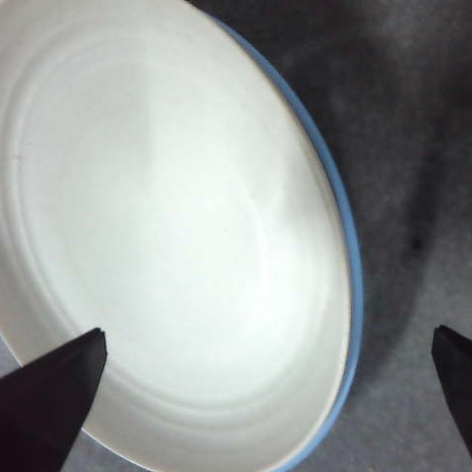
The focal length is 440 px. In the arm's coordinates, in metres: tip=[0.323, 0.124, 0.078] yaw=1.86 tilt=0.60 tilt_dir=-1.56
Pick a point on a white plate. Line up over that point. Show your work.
White plate: pixel (154, 226)
Where the gripper would land: (337, 296)
Gap right in the image ≈ -0.090 m
Gap up in the image ≈ 0.015 m
Image right, in the arm's axes = (cos(yaw), sin(yaw)) = (cos(1.86), sin(1.86)) = (-0.285, 0.958)
Image up, in the arm's axes = (-sin(yaw), cos(yaw)) = (-0.958, -0.285)
Move = gap right · image right + gap up · image up = -0.090 · (-0.285, 0.958) + 0.015 · (-0.958, -0.285) = (0.011, -0.090) m
Goal = tip + move = (0.323, 0.124) + (0.011, -0.090) = (0.334, 0.034) m
Length of the move = √(0.011² + (-0.090)²) = 0.091 m
Lined up already (within 0.02 m)? 0.091 ≥ 0.02, so no
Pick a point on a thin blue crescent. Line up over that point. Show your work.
Thin blue crescent: pixel (356, 280)
Where the gripper would land: (337, 296)
Gap right in the image ≈ 0.008 m
Gap up in the image ≈ 0.008 m
Image right, in the arm's axes = (cos(yaw), sin(yaw)) = (cos(1.86), sin(1.86)) = (-0.285, 0.958)
Image up, in the arm's axes = (-sin(yaw), cos(yaw)) = (-0.958, -0.285)
Move = gap right · image right + gap up · image up = 0.008 · (-0.285, 0.958) + 0.008 · (-0.958, -0.285) = (-0.010, 0.005) m
Goal = tip + move = (0.323, 0.124) + (-0.010, 0.005) = (0.313, 0.129) m
Length of the move = √((-0.010)² + 0.005²) = 0.011 m
Lined up already (within 0.02 m)? 0.011 < 0.02, so yes
